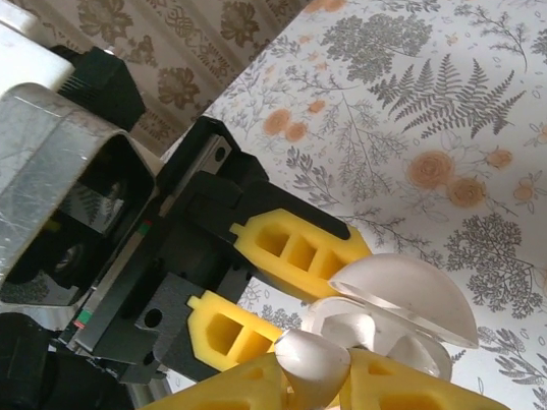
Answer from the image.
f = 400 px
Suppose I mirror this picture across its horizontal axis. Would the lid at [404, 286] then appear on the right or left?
Right.

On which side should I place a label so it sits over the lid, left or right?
Right.

